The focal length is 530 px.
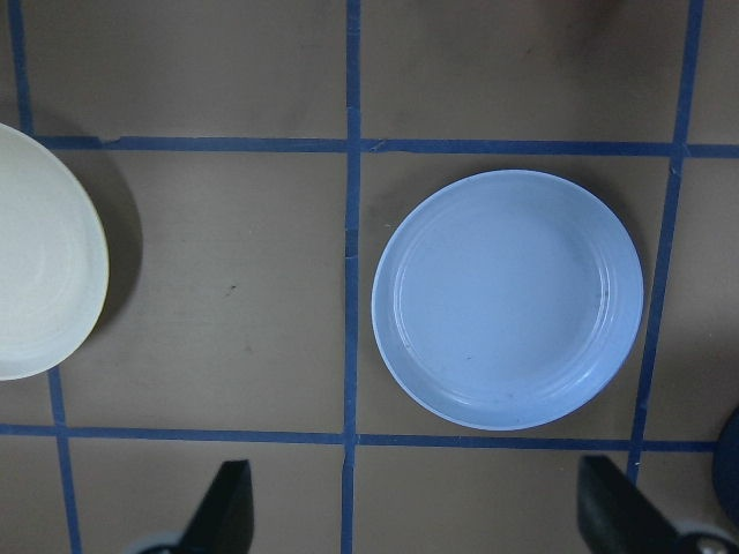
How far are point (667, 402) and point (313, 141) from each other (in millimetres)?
354

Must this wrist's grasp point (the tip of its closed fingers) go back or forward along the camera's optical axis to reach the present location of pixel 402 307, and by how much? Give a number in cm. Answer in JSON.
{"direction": "forward", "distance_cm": 25.8}

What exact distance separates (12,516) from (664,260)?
1.963 ft

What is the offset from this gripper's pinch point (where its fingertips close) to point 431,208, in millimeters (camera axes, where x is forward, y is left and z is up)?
(231, -29, 108)

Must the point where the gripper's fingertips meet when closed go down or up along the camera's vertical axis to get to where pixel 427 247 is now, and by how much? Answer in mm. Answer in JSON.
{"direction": "up", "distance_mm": 80}

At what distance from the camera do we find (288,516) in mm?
468

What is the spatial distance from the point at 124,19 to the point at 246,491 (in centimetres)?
37.3

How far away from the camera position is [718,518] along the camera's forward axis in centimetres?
46.0

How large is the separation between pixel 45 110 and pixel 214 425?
0.279 meters

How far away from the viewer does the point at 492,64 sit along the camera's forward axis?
0.384m

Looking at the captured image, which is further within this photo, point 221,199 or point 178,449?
point 178,449

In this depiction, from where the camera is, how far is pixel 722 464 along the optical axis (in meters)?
0.444

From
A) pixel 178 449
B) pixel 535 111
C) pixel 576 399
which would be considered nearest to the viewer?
pixel 535 111

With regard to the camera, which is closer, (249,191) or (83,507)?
(249,191)

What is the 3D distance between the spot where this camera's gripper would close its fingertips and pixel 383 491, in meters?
0.328

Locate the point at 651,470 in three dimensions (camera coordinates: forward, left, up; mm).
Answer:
(452, -234, -167)

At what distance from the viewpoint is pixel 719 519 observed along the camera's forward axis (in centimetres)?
46.0

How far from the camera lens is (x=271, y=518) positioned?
469 millimetres

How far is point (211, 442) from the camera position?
454mm

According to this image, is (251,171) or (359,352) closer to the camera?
(251,171)

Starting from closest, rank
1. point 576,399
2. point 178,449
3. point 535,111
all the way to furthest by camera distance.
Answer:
point 535,111
point 576,399
point 178,449

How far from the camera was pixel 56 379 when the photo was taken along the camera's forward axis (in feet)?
1.457

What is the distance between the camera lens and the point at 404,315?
1.376 feet

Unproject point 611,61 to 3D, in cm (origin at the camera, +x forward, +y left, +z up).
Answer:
(38.1, -16.8, 15.2)

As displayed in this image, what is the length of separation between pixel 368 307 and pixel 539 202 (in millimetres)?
153

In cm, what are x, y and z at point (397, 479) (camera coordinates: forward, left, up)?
(45.9, -1.8, -17.7)

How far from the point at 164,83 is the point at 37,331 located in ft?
0.731
